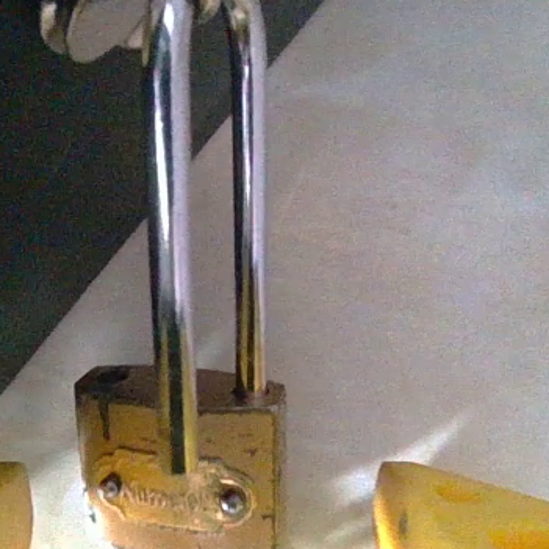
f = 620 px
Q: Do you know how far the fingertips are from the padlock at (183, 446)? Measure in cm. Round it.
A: My estimate: 2 cm.
